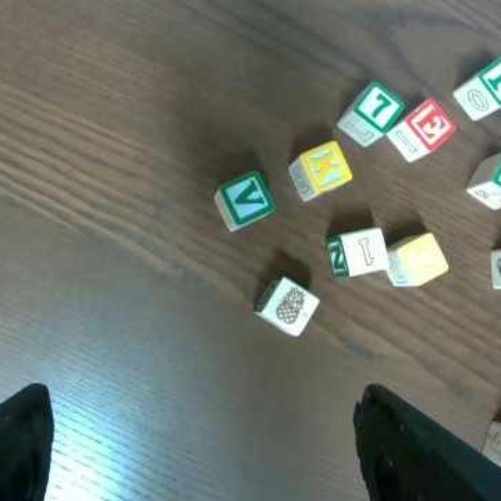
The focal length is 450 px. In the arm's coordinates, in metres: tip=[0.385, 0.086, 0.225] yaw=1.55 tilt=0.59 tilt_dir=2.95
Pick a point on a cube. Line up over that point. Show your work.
Cube: at (366, 123)
Where the gripper would land: (163, 336)
Offset right in the picture ≈ 0.142 m
Offset up in the picture ≈ 0.155 m
Picture right, in the arm's axes = (cos(yaw), sin(yaw)) = (cos(1.55), sin(1.55)) = (0.021, 1.000)
Picture up, in the arm's axes = (-sin(yaw), cos(yaw)) = (-1.000, 0.021)
Move = offset right × picture right + offset up × picture up = 0.142 × (0.021, 1.000) + 0.155 × (-1.000, 0.021) = (-0.152, 0.145) m
New position = tip + move = (0.385, 0.086) + (-0.152, 0.145) = (0.233, 0.231) m
Distance to move = √((-0.152)² + 0.145²) = 0.210 m
Lined up already (within 0.02 m)? 0.210 ≥ 0.02, so no
